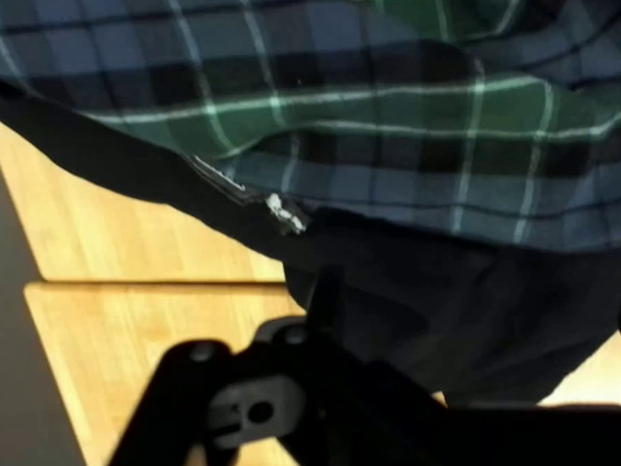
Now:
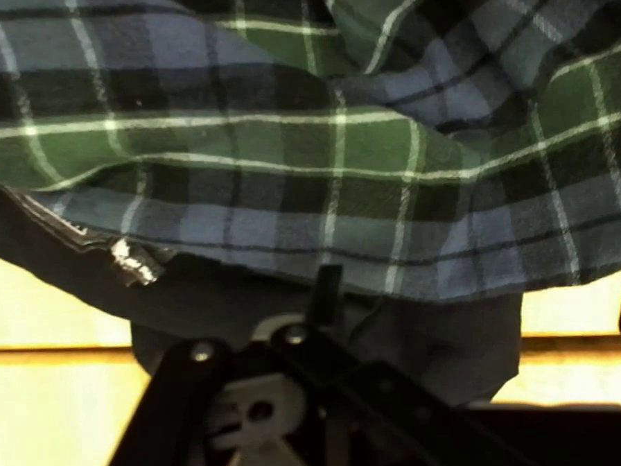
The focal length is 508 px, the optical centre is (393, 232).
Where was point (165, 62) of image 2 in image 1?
[324, 45]
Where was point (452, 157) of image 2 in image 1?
[585, 115]
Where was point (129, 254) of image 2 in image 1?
[281, 207]
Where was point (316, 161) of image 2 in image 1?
[452, 124]
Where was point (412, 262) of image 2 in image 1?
[540, 216]
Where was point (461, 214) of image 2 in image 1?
[589, 169]
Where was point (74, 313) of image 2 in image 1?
[236, 253]
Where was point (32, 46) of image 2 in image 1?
[212, 37]
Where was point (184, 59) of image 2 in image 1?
[338, 41]
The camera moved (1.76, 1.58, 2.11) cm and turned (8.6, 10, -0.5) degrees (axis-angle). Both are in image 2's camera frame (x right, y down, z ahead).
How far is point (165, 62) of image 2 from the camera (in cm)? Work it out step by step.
Same point in image 1: (324, 45)
Lens distortion: small
Without the rotation = (324, 45) rotated by (-8.6, -10, 0.5) degrees = (237, 121)
Shift in x = 237 - 165 = 72 px
Pixels from centre = 237 - 393 = -156 px
Depth = (focal length * move right - pixels from centre * move ahead) / shift = (508 * 1.76 - (-156) * 2.11) / 72 = (894.08 - (-329.16)) / 72 = 1223.24 / 72 = 17.0 cm
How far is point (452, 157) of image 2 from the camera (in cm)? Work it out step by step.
Same point in image 1: (585, 115)
Lens distortion: small
Without the rotation = (585, 115) rotated by (-8.6, -10, 0.5) degrees = (487, 198)
Shift in y = 198 - 157 = 41 px
Pixels from centre = 198 - 232 = -34 px
Depth = (focal length * move down - pixels from centre * move ahead) / shift = (508 * 1.58 - (-34) * 2.11) / 41 = (802.64 - (-71.74)) / 41 = 874.38 / 41 = 21.3 cm
